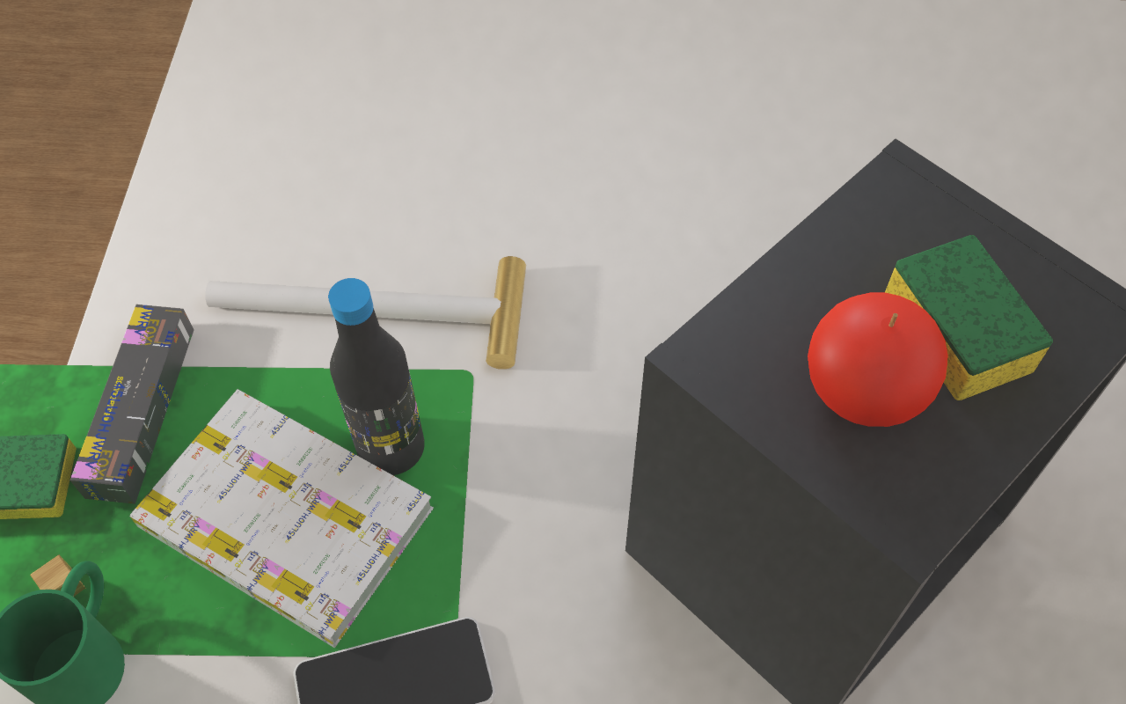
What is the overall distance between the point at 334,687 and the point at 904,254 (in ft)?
1.763

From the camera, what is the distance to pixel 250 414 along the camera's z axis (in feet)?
3.376

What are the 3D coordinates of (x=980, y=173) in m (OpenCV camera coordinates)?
(0.428, -0.182, 1.202)

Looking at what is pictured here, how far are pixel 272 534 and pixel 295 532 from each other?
0.062 feet

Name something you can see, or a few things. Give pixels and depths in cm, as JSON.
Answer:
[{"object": "box", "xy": [133, 405], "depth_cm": 101.8}, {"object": "phone", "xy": [403, 670], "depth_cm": 92.3}]

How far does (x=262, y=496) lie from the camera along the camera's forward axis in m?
0.987

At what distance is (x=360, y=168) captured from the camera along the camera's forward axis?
121.0 centimetres

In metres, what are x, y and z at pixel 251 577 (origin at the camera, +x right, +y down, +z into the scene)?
(-0.252, 0.182, 0.948)

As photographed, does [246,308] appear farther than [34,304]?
No

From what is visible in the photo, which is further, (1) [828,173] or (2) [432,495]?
(1) [828,173]

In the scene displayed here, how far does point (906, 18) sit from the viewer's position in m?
1.325

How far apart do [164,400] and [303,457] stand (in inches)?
5.82

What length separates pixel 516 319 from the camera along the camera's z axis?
1.084 m

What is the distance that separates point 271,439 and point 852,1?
2.690 feet

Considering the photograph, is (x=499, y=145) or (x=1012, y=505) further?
(x=499, y=145)

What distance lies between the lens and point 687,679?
3.037 feet

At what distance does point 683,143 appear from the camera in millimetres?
1227

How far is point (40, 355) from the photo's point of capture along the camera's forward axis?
6.562 ft
